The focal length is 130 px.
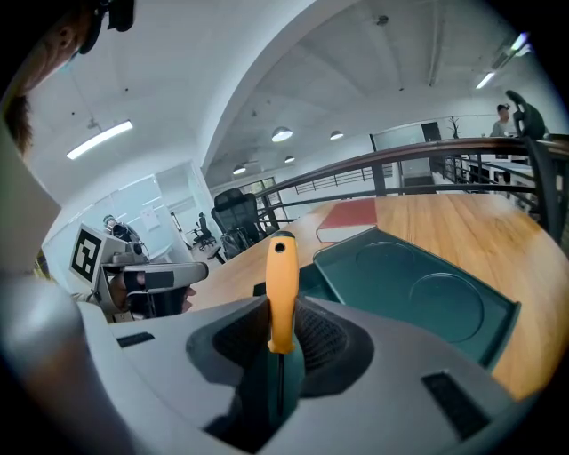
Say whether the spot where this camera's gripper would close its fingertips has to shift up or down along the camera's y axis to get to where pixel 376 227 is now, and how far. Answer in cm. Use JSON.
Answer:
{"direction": "up", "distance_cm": 5.9}

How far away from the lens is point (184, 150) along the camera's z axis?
2.468 m

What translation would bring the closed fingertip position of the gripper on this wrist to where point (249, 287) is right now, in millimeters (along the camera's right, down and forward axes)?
(-80, 91, 218)

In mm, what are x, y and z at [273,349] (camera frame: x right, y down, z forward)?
(-9, 104, 95)

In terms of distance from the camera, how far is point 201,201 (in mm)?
3318

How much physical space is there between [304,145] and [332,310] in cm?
660.6

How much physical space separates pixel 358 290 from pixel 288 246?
4.05 inches

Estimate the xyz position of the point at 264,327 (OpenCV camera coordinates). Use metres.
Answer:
(-0.015, 0.077, 0.094)

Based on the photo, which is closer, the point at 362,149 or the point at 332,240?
the point at 332,240

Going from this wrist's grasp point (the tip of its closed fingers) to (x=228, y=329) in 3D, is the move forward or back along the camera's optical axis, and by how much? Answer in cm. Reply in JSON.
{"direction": "back", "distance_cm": 4.6}

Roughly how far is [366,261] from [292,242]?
12.8 cm

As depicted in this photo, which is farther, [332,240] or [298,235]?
[298,235]

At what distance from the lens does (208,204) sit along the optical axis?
117.66 inches

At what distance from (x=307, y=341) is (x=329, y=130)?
6384mm

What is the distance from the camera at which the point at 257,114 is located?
110.90 inches

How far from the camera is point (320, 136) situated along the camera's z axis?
16.092 feet

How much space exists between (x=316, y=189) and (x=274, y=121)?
4168 mm

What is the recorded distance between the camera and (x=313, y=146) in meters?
5.331

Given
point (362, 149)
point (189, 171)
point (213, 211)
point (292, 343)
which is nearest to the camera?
point (292, 343)

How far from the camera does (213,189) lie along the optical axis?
4.641 meters

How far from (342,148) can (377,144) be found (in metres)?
1.453

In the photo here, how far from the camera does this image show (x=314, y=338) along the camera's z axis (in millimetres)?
78

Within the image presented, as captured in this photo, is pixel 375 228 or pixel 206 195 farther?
pixel 206 195

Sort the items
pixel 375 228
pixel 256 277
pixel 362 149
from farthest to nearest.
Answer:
pixel 362 149 > pixel 256 277 > pixel 375 228

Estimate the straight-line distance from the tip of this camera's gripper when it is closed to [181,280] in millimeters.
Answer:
122

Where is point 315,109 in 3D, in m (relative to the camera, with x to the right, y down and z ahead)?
(1.008, -3.882, 3.385)

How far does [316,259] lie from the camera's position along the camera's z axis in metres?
0.223
